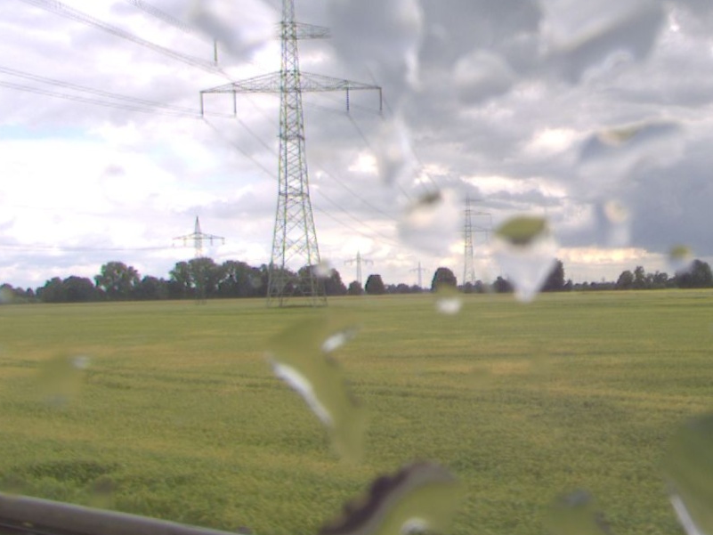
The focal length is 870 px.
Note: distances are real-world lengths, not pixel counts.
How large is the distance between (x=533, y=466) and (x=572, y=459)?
1.04 m

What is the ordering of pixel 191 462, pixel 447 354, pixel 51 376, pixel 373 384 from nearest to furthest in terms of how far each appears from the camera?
pixel 191 462 → pixel 373 384 → pixel 51 376 → pixel 447 354

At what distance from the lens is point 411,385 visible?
26.1 metres

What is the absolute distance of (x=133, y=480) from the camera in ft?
44.1

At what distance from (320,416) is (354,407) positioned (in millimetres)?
1904

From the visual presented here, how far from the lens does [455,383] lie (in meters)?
26.2

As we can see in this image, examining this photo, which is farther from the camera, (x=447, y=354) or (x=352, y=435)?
(x=447, y=354)

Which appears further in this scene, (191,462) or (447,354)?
(447,354)

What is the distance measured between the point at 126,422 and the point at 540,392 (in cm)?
1029

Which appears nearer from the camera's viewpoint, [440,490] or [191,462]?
[440,490]

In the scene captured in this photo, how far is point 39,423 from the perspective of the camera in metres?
20.9

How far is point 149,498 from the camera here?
1130cm

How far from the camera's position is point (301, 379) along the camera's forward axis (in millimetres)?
29392

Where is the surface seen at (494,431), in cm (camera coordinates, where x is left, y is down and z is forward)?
(-265, 304, 1665)

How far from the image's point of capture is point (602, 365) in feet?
101

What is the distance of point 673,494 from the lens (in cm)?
1104

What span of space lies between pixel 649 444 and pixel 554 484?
329 centimetres

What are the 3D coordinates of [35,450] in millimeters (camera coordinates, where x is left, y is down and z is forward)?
(5125, 2924, 15505)

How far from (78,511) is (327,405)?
439 inches

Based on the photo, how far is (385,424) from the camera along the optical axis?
18.0m

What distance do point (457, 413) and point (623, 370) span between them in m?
11.9

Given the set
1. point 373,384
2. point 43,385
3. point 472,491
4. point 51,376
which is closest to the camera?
point 472,491

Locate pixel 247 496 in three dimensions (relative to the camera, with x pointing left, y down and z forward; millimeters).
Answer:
(1320, 2763, 11321)
